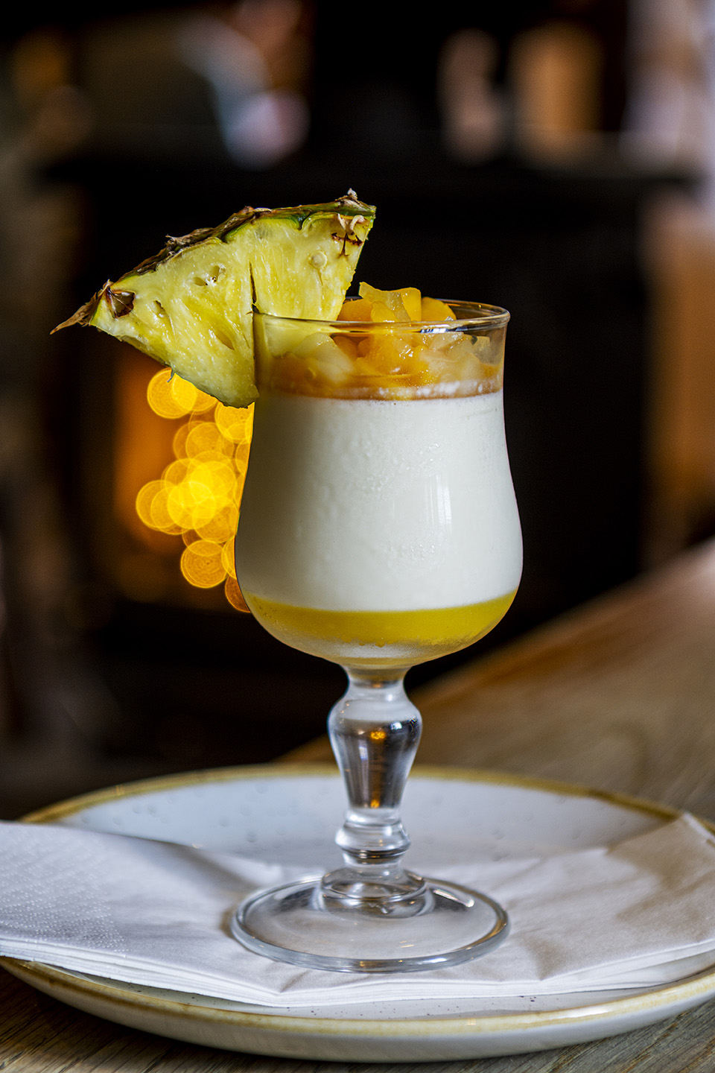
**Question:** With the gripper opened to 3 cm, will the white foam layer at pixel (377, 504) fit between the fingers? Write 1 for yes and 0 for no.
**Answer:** 0

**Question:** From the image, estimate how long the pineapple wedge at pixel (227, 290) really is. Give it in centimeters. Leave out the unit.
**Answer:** 8.1

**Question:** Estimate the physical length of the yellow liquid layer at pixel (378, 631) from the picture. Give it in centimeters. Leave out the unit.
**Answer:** 6.0

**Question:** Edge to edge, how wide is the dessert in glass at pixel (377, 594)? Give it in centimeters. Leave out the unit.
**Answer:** 6.7

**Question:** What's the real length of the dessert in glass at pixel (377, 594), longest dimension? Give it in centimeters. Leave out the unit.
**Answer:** 16.8

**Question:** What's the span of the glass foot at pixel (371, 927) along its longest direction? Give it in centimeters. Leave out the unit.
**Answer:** 6.8

